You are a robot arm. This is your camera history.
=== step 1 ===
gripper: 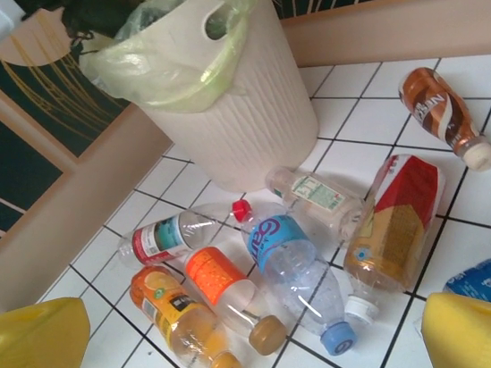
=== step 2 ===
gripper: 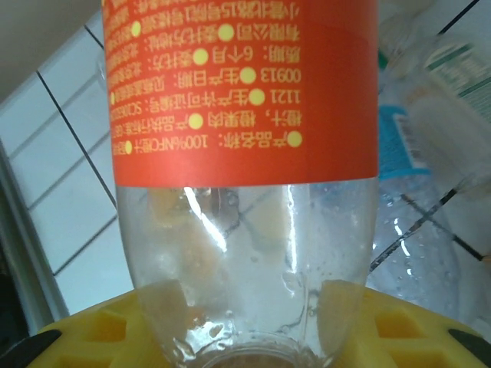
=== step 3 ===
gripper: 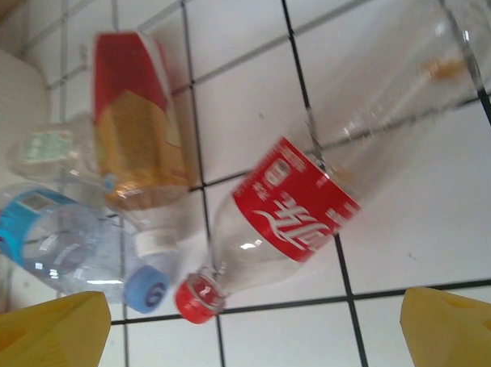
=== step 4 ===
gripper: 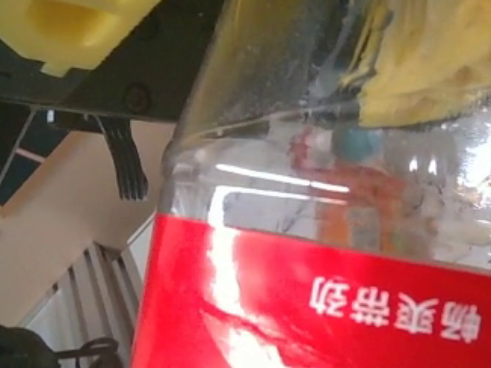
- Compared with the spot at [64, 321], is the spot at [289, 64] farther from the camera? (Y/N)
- N
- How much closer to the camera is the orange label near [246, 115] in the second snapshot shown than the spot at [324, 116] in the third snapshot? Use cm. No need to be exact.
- 17 cm
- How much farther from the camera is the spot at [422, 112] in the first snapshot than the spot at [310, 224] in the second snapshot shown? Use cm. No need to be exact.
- 39 cm
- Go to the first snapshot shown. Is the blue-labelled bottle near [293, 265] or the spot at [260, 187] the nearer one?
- the blue-labelled bottle near [293, 265]
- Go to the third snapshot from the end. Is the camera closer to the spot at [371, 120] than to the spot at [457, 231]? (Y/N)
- Y
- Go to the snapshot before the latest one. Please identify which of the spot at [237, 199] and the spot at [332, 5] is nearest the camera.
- the spot at [237, 199]
